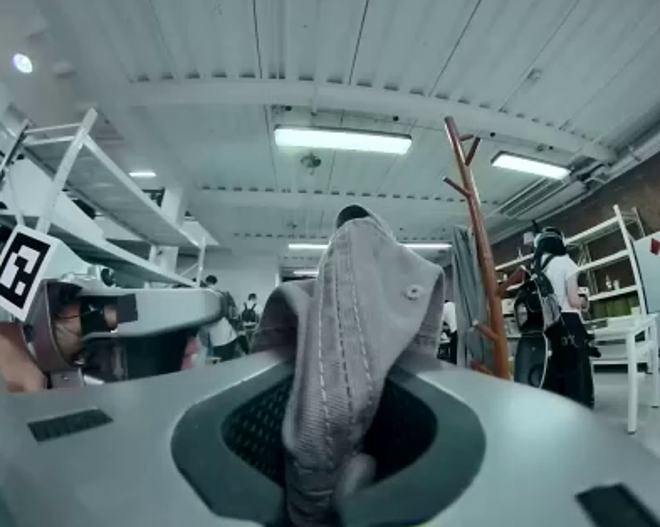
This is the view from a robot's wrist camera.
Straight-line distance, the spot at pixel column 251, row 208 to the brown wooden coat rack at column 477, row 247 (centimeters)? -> 369 cm
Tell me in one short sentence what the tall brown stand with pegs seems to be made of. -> It seems to be made of wood.
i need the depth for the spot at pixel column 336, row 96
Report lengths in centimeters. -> Looks like 168 cm.
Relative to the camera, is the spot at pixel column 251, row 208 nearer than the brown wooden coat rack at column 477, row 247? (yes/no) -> No.
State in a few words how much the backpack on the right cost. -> Can't tell from the photo.
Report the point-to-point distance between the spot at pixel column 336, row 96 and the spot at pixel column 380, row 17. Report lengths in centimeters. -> Around 67 cm.
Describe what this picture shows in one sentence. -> A wide-angle view of a large indoor workspace shows a stitched grey fabric item held up close to the camera, with a brown peg stand, white shelving, ceiling lights and several people behind it.
